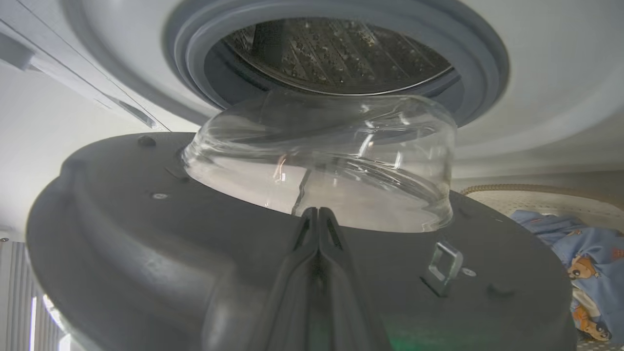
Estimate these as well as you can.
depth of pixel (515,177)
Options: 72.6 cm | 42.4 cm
42.4 cm
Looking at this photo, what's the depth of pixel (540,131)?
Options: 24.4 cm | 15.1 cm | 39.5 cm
24.4 cm
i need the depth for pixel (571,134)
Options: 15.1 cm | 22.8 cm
22.8 cm
